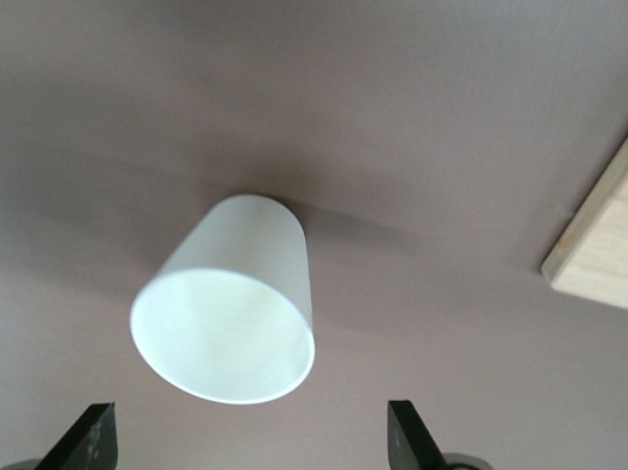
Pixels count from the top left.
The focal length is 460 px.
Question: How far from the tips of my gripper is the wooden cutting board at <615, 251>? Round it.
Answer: 19 cm

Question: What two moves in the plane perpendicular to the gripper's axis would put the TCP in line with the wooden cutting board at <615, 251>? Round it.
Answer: 17 cm to the right; 5 cm up

